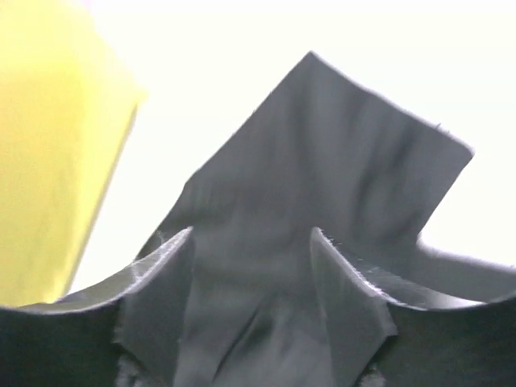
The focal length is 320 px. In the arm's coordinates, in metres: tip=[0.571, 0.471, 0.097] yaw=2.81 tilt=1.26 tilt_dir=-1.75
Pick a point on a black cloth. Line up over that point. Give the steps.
Black cloth: at (322, 161)
Going straight down, the gripper lands at: (300, 258)
Error right in the picture ≈ 0.022 m
Error up in the picture ≈ 0.065 m
Picture right, in the arm's axes = (cos(yaw), sin(yaw)) = (cos(2.81), sin(2.81)) = (-0.946, 0.326)
Picture up, in the arm's axes = (-sin(yaw), cos(yaw)) = (-0.326, -0.946)
Move = error right × picture right + error up × picture up = 0.022 × (-0.946, 0.326) + 0.065 × (-0.326, -0.946) = (-0.042, -0.054) m
Goal = tip + move = (0.571, 0.471) + (-0.042, -0.054) = (0.529, 0.417) m
Distance to move = √((-0.042)² + (-0.054)²) = 0.068 m
Lined up before the move (within 0.02 m)? 0.068 ≥ 0.02, so no
